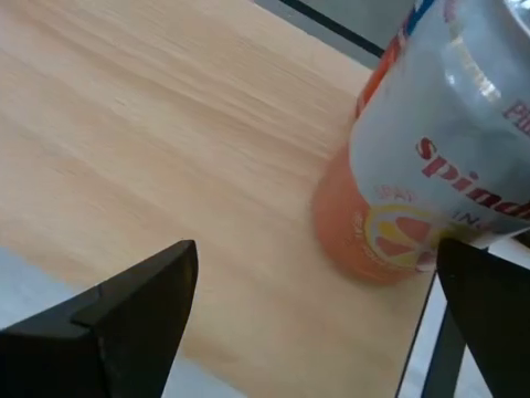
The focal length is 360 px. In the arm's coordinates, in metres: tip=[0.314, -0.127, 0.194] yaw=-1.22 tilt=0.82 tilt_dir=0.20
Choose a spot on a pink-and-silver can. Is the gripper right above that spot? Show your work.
Pink-and-silver can: pixel (455, 166)
Spot straight below the gripper: (292, 293)
Offset right in the picture ~ 0.026 m
Offset up in the picture ~ 0.015 m
Picture right, in the arm's axes = (cos(yaw), sin(yaw)) = (cos(-1.22), sin(-1.22)) = (0.344, -0.939)
Picture up, in the arm's axes = (-sin(yaw), cos(yaw)) = (0.939, 0.344)
Move = offset right * picture right + offset up * picture up = 0.026 * (0.344, -0.939) + 0.015 * (0.939, 0.344) = (0.023, -0.019) m
Target = tip + move = (0.314, -0.127) + (0.023, -0.019) = (0.337, -0.146) m
Distance to move = sqrt(0.023**2 + (-0.019)**2) = 0.030 m
Lined up (within 0.02 m)? 0.030 >= 0.02, so no
